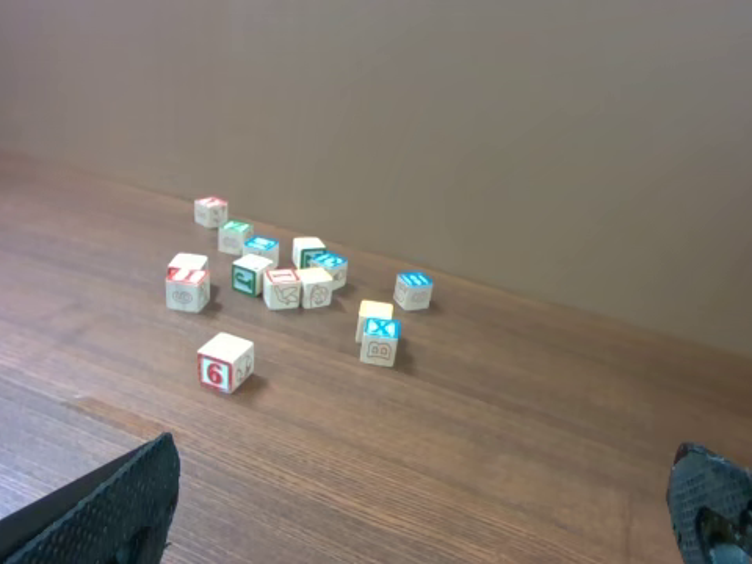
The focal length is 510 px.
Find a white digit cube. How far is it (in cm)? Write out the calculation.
Pixel: (383, 329)
Edge pixels: (377, 363), (383, 320)
Size in pixels = √((383 − 377)² + (363 − 320)²) = 43 px
True size ≈ 3.8 cm
Distance from the camera = focal length × true size / size in pixels = 510 × 3.8 / 43 = 45.1 cm
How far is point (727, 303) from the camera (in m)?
0.578
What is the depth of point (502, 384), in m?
0.451
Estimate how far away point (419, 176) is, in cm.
62.2
